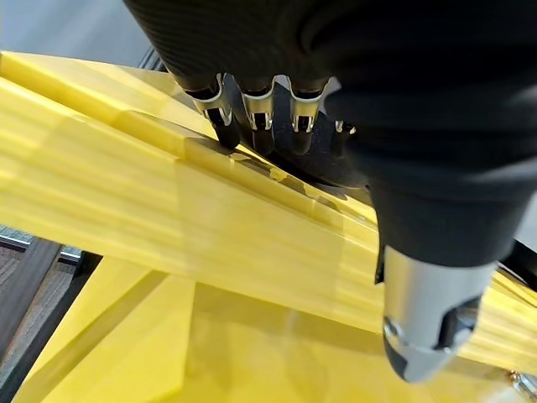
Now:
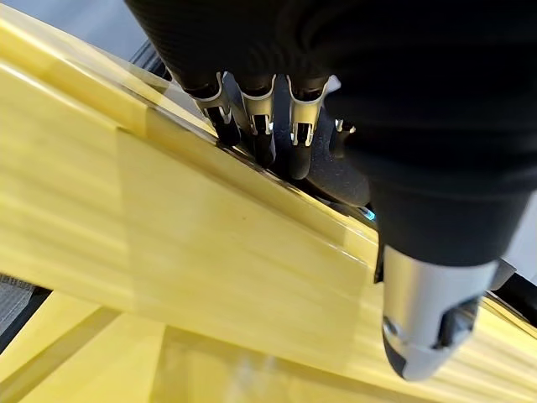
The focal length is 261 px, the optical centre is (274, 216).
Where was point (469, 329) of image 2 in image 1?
on the gripper
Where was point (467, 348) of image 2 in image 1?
hidden
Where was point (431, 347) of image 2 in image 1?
on the gripper
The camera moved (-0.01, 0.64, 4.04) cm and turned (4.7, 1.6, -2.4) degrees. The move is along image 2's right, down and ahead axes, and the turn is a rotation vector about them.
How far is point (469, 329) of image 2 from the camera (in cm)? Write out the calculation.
Match in image 1: it moves with the camera, so can't triangulate
Depth by eye ≈ 7.2 cm
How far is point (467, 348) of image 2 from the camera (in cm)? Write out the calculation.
Match in image 1: hidden, so can't triangulate
Depth by eye ≈ 14.5 cm
